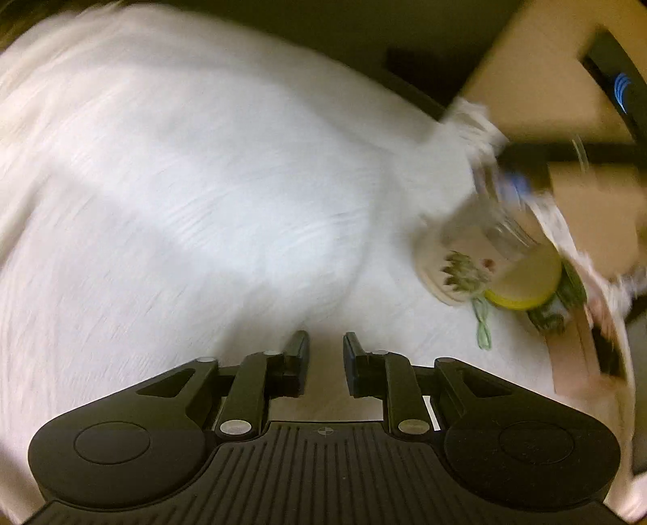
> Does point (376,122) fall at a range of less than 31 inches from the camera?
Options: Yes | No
Yes
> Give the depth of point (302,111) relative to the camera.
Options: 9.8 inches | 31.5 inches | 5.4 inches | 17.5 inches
9.8 inches
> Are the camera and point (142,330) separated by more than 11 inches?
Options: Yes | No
No
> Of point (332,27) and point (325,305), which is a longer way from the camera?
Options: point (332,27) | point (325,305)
point (332,27)
